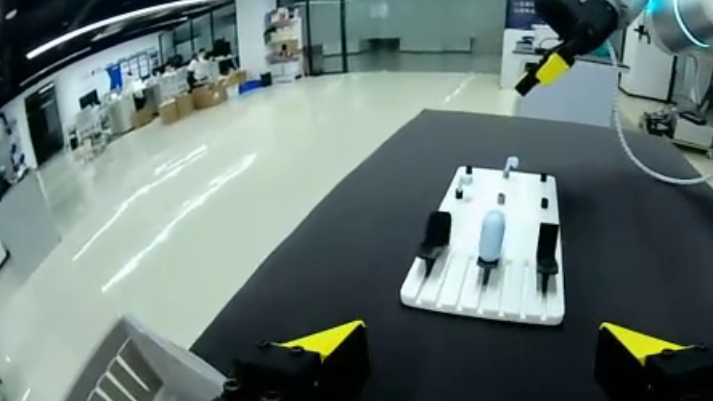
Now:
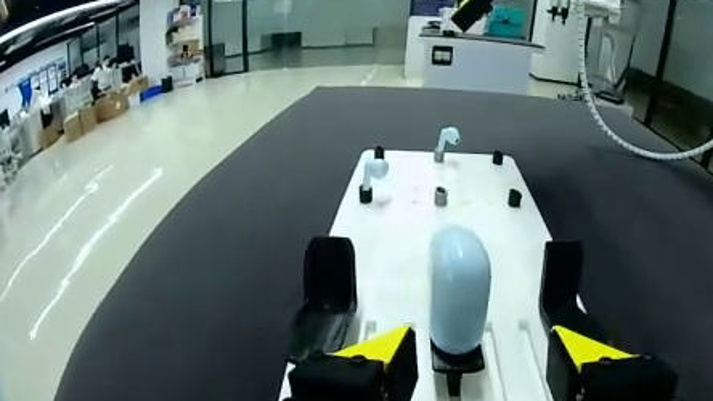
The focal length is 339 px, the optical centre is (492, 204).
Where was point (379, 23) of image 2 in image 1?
[476, 32]
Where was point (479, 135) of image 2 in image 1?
[541, 159]
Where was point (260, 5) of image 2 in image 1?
[358, 9]
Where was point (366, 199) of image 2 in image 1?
[459, 197]
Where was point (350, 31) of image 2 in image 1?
[448, 38]
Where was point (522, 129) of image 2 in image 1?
[576, 156]
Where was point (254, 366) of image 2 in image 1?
[392, 268]
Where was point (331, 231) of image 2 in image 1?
[439, 210]
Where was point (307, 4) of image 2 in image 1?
[404, 9]
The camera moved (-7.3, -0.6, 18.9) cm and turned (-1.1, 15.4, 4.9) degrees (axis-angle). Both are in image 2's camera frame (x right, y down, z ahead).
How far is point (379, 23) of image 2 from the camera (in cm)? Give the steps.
Match in image 1: (476, 32)
Lens distortion: too large to triangulate
Depth by eye ≈ 391.2 cm
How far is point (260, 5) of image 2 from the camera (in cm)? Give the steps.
Match in image 1: (358, 9)
Lens distortion: too large to triangulate
Depth by eye ≈ 341.3 cm
